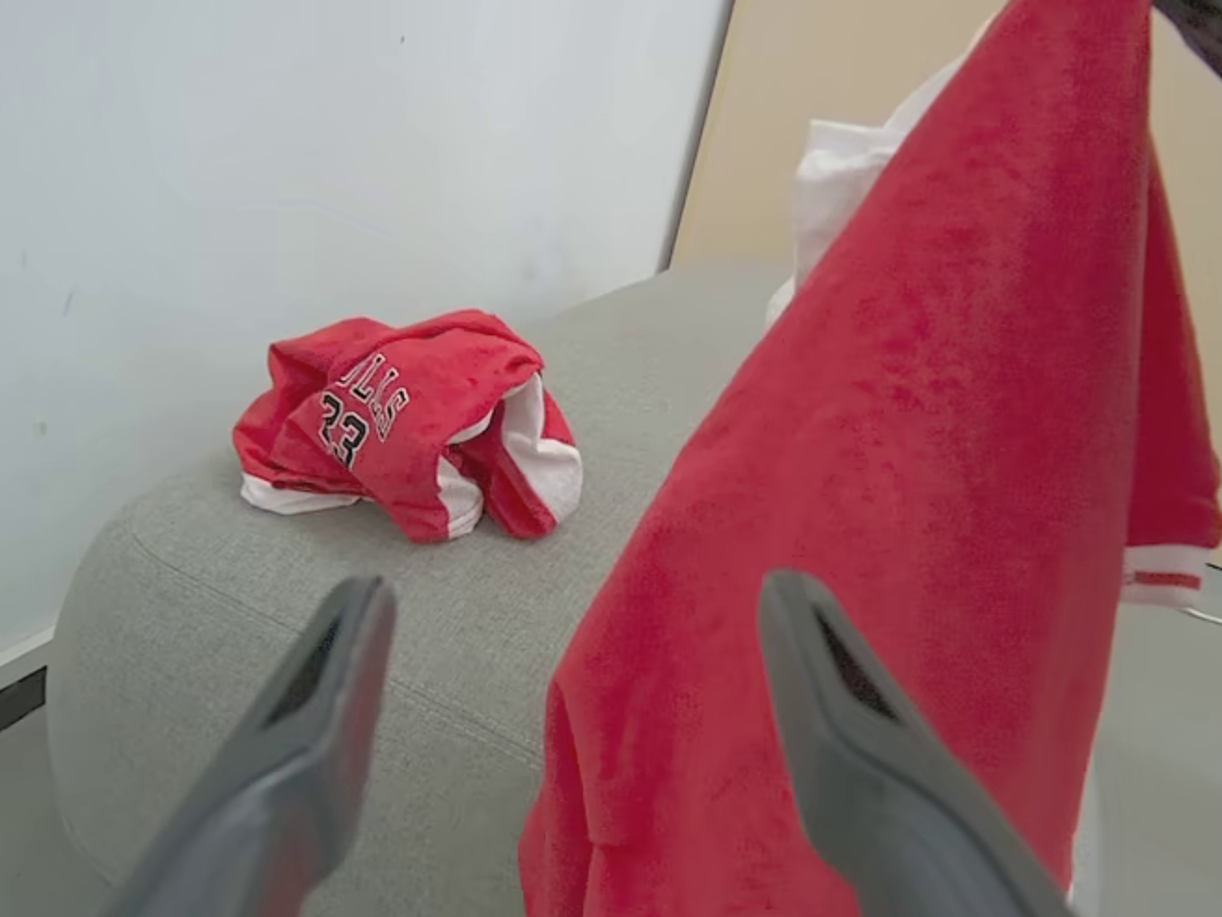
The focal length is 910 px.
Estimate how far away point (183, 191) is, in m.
0.722
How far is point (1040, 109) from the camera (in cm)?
16.5
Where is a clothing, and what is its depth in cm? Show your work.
Location: (408, 416)
Edges: (403, 329), (411, 537)
Apparent size = √((411 - 403)² + (537 - 329)²) = 208 px
Real size ≈ 10.5 cm
Depth = focal length × real size / apparent size = 910 × 10.5 / 208 = 45.9 cm
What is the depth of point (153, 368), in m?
0.764
